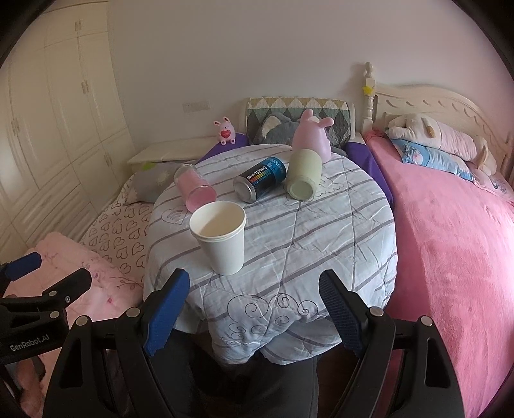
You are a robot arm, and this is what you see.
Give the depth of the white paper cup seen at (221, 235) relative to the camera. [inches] Estimated at 8.8 in.
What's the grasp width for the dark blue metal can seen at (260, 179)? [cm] About 5.9 cm across.
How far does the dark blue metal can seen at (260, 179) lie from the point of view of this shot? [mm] Its depth is about 386 mm.
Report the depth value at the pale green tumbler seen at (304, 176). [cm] Close to 36.3 cm.
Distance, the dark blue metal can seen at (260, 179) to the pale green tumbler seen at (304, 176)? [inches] Just about 3.4 in.
